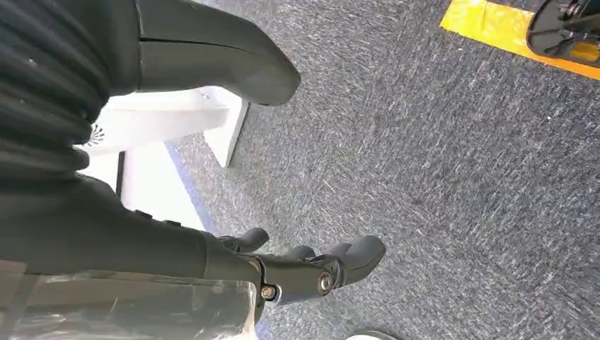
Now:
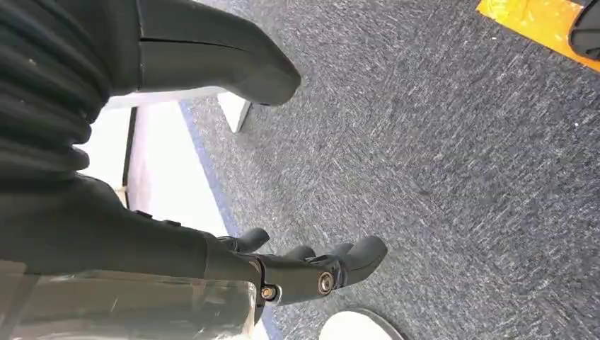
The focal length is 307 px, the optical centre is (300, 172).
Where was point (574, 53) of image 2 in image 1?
[534, 54]
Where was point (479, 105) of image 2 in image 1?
[456, 112]
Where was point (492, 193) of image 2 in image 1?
[483, 193]
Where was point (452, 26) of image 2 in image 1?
[420, 43]
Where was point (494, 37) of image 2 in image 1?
[460, 48]
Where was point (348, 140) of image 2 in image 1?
[337, 161]
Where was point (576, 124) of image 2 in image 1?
[548, 117]
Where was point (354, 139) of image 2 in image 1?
[342, 159]
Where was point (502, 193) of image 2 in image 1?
[492, 192]
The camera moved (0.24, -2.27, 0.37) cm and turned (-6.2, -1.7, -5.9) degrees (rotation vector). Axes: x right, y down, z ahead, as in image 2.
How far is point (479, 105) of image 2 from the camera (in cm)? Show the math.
Same point in image 1: (456, 112)
Lens distortion: small
Without the rotation = (456, 112) rotated by (6.2, 1.7, 5.9) degrees = (479, 93)
Shift in y = 93 − 105 = -12 px
Pixels from centre = 93 − 172 = -79 px
Depth = (focal length × move down − pixels from centre × move ahead) ÷ shift = (307 × (-2.27) − (-79) × 0.37) ÷ (-12) = (-696.89 − (-29.23)) ÷ (-12) = -667.66 ÷ (-12) = 55.6 cm
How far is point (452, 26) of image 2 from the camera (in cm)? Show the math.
Same point in image 1: (420, 43)
Lens distortion: small
Without the rotation = (420, 43) rotated by (6.2, 1.7, 5.9) degrees = (453, 15)
Shift in y = 15 − 26 = -11 px
Pixels from centre = 15 − 172 = -157 px
Depth = (focal length × move down − pixels from centre × move ahead) ÷ shift = (307 × (-2.27) − (-157) × 0.37) ÷ (-11) = (-696.89 − (-58.09)) ÷ (-11) = -638.8 ÷ (-11) = 58.1 cm
